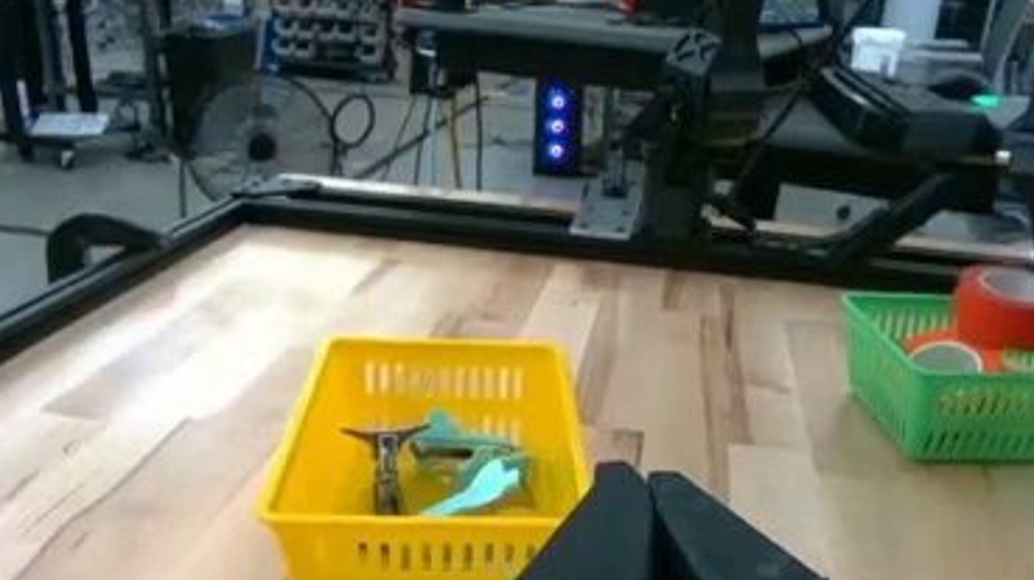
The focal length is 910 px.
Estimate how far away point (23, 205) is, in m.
3.01
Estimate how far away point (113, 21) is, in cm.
351.2
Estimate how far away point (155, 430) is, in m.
0.47
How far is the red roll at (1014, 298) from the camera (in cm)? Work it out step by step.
True size ≈ 4.6 cm
Edge pixels: (1014, 270), (1014, 348)
Apparent size = 348 - 270 = 78 px
Depth = focal length · true size / apparent size = 910 · 4.6 / 78 = 53.7 cm
